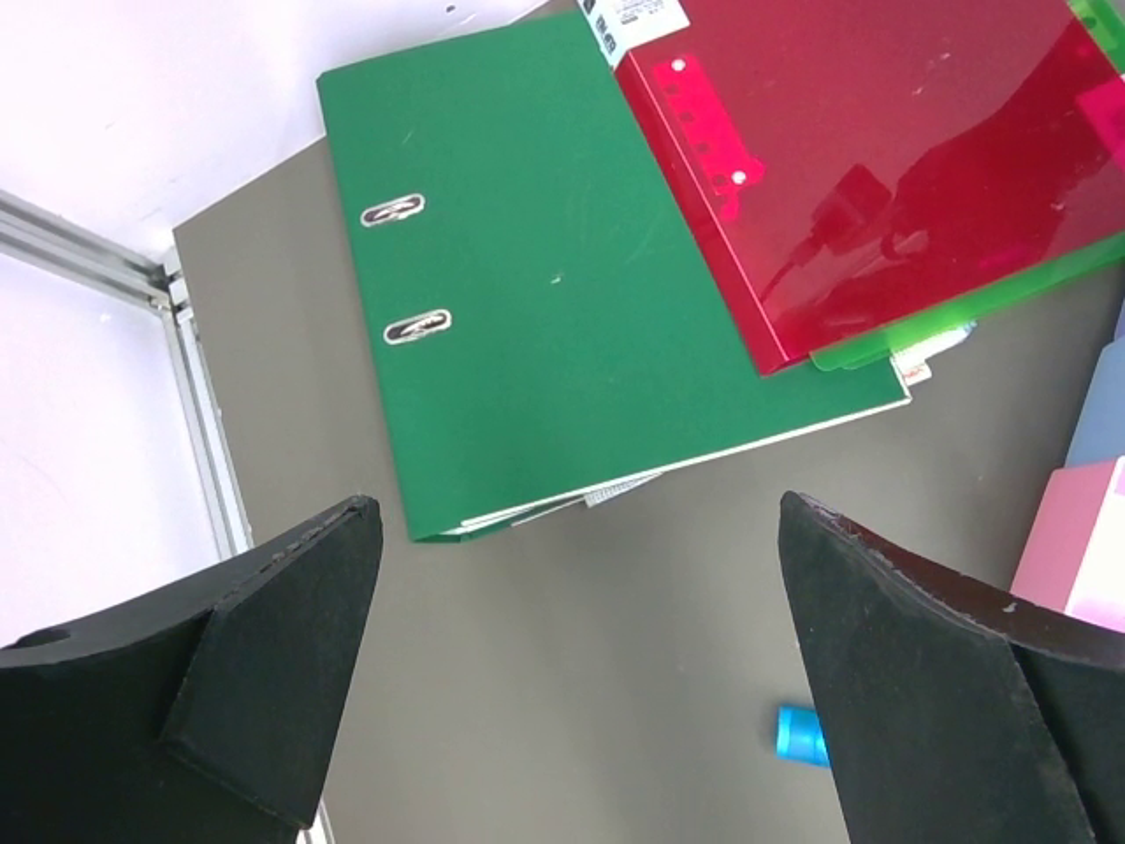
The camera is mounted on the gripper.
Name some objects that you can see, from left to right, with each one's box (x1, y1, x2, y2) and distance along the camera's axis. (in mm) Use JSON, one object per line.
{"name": "green plastic folder", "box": [320, 12, 909, 540], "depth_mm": 388}
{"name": "red plastic folder", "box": [617, 0, 1125, 373], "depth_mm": 387}
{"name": "green plastic folder", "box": [812, 0, 1125, 371], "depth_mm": 369}
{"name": "pink box", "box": [1011, 457, 1125, 633], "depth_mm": 291}

